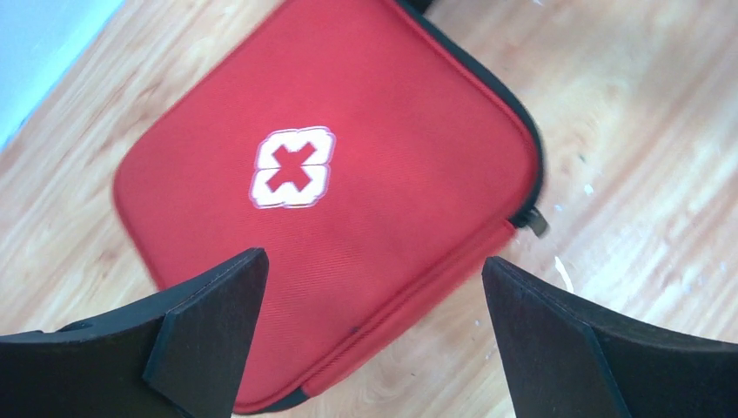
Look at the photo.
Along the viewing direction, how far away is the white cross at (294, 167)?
9.6 inches
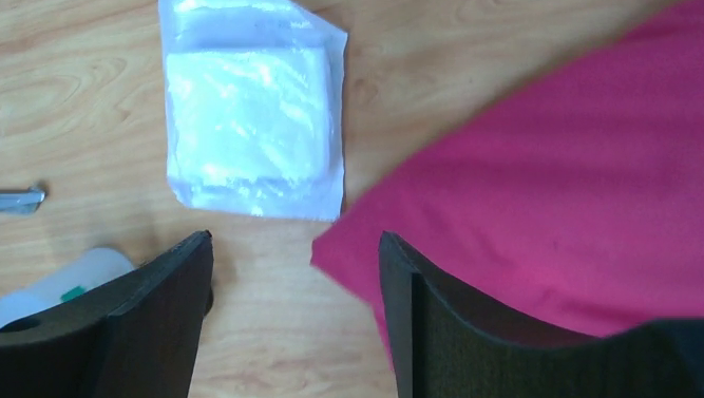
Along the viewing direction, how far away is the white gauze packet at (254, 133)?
8.6 inches
